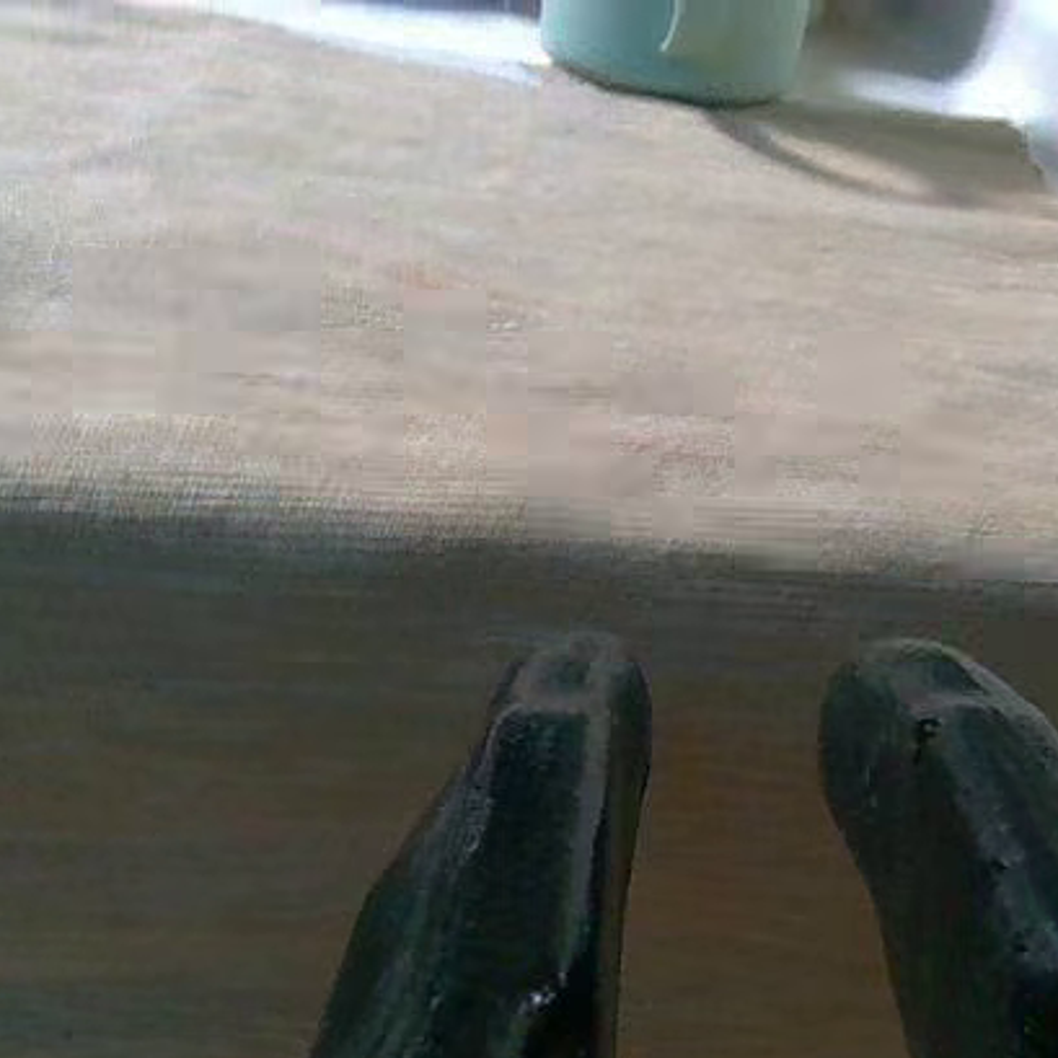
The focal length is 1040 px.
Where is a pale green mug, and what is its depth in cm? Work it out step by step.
Position in the image: (689, 50)
Endpoints: (549, 51), (798, 51)
Size in pixels = 798 - 549 = 249 px
Actual size ≈ 7.5 cm
Distance from the camera = focal length × actual size / size in pixels = 1040 × 7.5 / 249 = 31.3 cm
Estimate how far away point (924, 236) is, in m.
0.243
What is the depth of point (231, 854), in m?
0.162
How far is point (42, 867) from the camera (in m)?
0.161
